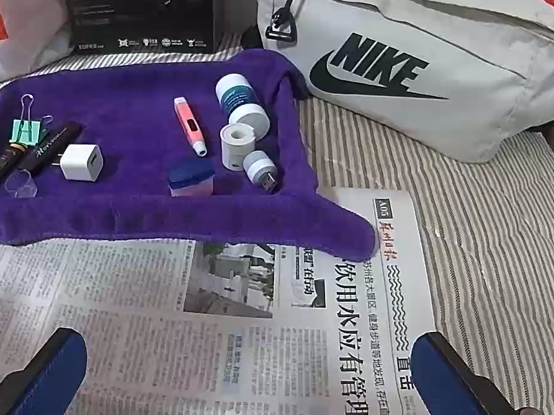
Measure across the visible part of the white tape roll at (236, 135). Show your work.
True span: about 4.1 cm
Opposite edges: (238, 123), (238, 170)
Span in pixels = 170 - 123 = 47 px
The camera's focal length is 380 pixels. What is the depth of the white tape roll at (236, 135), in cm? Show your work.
Depth = focal length * true span / span in pixels = 380 * 4.1 / 47 = 33.1 cm
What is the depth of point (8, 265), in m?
0.267
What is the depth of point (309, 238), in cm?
27.6
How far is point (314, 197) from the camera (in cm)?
26.3
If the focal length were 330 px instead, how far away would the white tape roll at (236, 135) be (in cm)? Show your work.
Depth = focal length * true span / span in pixels = 330 * 4.1 / 47 = 28.8 cm
